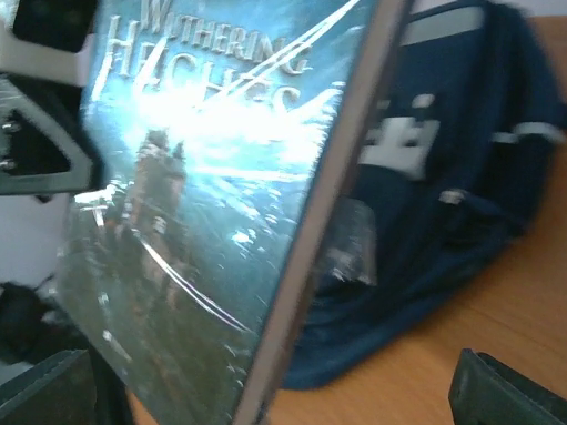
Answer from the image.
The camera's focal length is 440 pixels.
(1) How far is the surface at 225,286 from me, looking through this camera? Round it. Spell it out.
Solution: Fifteen centimetres.
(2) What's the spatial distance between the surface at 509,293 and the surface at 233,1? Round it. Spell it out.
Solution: Thirty-one centimetres.
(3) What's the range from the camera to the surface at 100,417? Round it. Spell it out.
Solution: Fifty-one centimetres.
